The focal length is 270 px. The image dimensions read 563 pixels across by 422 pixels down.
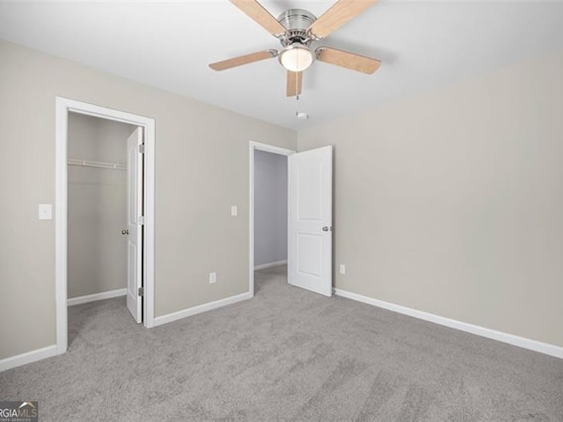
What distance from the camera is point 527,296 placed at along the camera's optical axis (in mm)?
2118

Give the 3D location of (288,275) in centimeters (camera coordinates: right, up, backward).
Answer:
(12, -99, -406)

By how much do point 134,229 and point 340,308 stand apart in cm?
240

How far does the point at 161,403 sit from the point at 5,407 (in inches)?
35.6

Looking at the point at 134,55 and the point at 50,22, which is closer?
the point at 50,22

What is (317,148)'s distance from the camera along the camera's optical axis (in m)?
3.77

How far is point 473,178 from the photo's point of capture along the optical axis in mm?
2390

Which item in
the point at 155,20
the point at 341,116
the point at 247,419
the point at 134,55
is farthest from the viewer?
the point at 341,116

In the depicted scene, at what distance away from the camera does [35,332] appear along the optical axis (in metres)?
2.13

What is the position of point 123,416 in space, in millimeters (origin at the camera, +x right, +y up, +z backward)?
(-878, -1148, -1536)

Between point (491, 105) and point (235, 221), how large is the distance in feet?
9.34

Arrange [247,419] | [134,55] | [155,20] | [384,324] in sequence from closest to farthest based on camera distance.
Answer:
[247,419]
[155,20]
[134,55]
[384,324]

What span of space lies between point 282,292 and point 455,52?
3.14m

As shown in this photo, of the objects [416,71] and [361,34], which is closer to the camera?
[361,34]

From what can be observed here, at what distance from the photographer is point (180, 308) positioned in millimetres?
2885

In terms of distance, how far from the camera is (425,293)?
2.72m

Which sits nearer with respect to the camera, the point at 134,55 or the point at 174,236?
the point at 134,55

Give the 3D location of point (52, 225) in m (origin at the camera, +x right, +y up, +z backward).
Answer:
(-1.79, -0.11, -2.18)

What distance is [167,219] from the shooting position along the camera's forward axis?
2.79 metres

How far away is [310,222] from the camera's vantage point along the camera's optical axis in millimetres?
3678

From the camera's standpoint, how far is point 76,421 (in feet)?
4.97

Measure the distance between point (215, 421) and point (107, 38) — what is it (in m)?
2.58

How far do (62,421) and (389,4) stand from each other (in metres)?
2.99
